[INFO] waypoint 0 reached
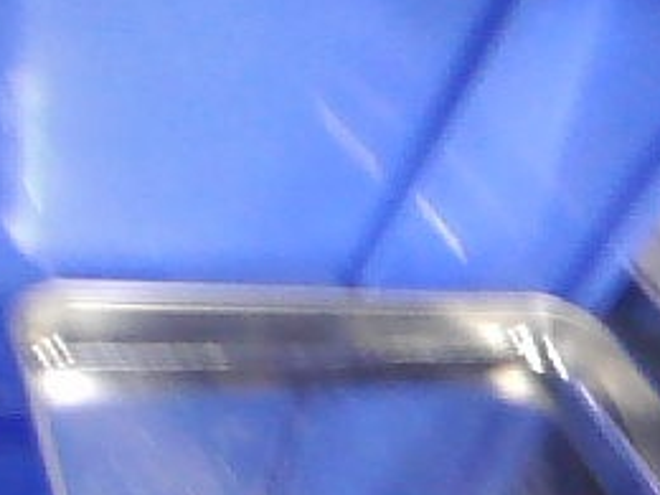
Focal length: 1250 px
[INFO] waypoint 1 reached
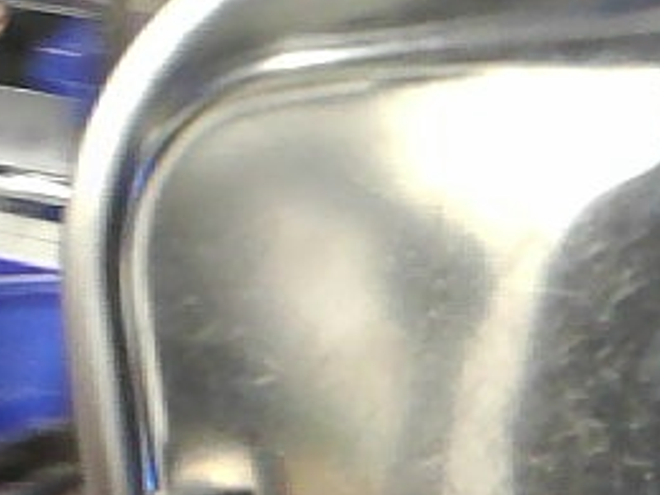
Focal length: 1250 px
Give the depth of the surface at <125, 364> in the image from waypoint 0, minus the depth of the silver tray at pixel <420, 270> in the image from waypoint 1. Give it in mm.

268 mm

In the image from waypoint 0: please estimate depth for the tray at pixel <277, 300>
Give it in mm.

446 mm

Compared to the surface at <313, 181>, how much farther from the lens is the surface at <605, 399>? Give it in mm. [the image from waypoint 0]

68 mm

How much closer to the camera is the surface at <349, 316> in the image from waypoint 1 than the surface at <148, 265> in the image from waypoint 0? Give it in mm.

281 mm

